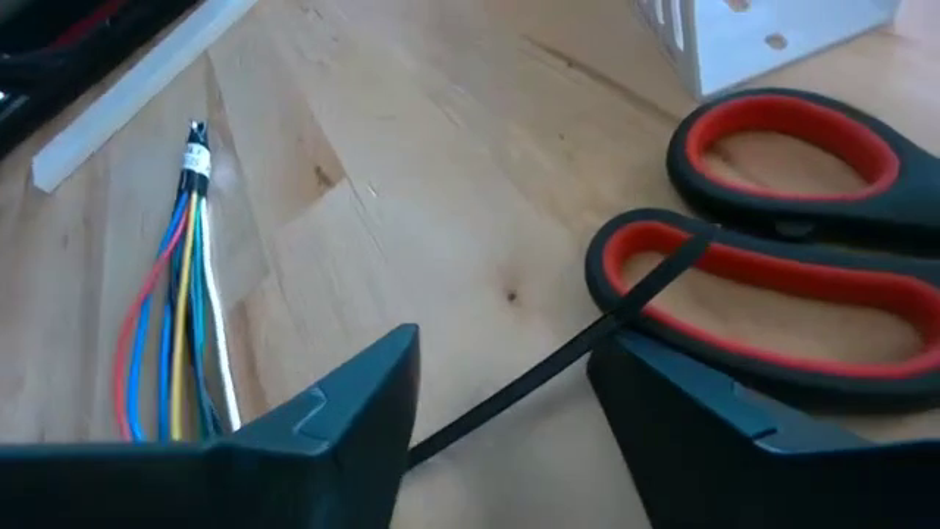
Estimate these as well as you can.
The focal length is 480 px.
whats the distance to the thin black strip at x=589, y=346 from the gripper fingers
Around 2.1cm to the thin black strip at x=589, y=346.
What lateral and vertical jog brings the TCP onto the line toward the red-handled scissors at x=780, y=252?
I'd say 4.4cm right and 2.9cm up.
